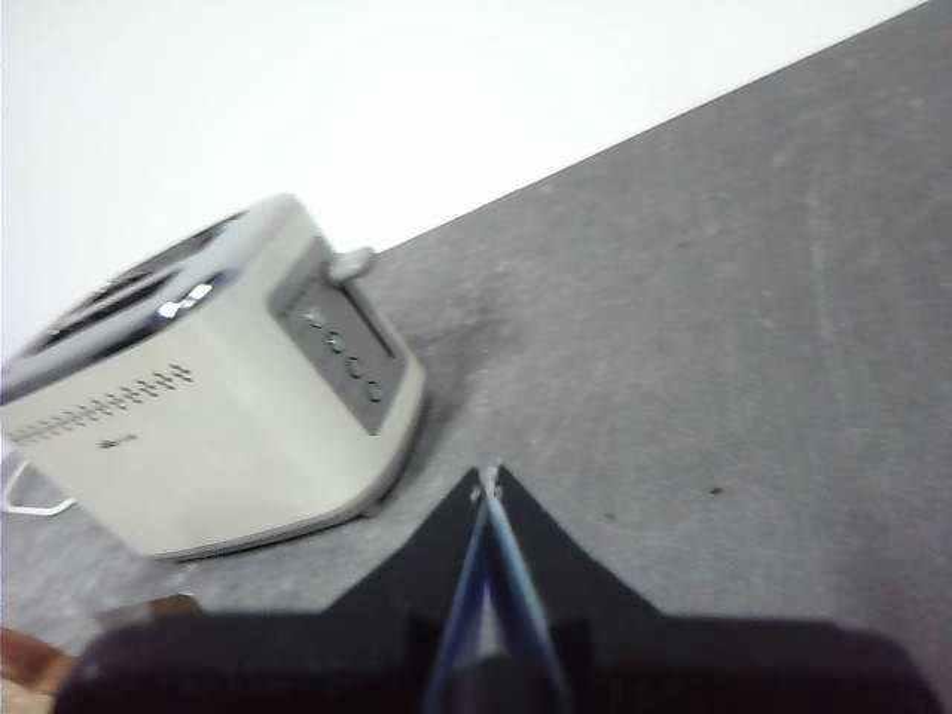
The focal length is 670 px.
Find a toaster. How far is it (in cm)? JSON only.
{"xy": [223, 402], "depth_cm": 36.9}
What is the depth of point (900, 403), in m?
0.300
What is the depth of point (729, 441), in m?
0.333
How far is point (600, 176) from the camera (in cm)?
69.6
